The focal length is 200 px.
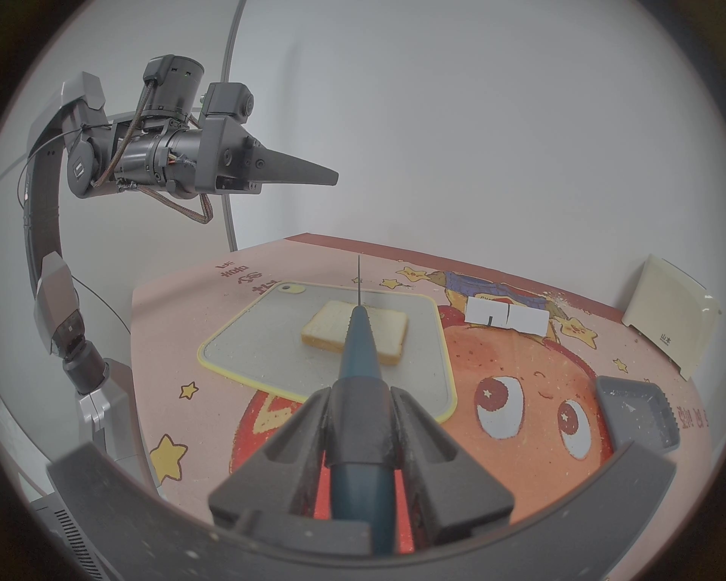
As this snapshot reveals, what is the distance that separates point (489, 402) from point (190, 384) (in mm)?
268

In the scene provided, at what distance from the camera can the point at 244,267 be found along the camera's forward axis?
15.87 inches

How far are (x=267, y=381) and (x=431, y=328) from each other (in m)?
0.181

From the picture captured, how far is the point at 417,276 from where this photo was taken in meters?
0.371

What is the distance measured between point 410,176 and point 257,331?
48.7cm

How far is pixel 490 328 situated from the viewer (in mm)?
225

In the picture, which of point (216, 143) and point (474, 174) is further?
point (474, 174)

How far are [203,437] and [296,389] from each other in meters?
0.084

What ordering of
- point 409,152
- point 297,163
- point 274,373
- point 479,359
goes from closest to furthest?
point 297,163
point 274,373
point 479,359
point 409,152

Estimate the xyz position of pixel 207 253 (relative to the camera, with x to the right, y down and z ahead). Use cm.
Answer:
(-43.0, -10.3, 45.9)

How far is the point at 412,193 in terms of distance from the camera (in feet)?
1.546

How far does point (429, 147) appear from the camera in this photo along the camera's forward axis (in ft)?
1.314

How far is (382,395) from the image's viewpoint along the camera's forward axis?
72 mm

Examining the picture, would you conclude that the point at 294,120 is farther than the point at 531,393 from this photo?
Yes

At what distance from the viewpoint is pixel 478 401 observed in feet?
0.452

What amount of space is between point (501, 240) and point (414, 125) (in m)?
0.355

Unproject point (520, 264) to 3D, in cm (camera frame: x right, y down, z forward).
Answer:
(37.3, -6.3, 38.5)

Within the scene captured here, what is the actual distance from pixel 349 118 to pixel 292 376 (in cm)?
66.6

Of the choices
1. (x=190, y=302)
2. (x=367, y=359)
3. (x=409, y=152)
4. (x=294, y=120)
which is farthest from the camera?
(x=294, y=120)

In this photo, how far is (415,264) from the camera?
1.420 ft

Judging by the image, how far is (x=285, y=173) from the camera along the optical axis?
0.134 metres

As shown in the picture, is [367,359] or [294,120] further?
[294,120]

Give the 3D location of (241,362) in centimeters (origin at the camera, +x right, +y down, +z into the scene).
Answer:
(-11.7, 7.0, 16.7)
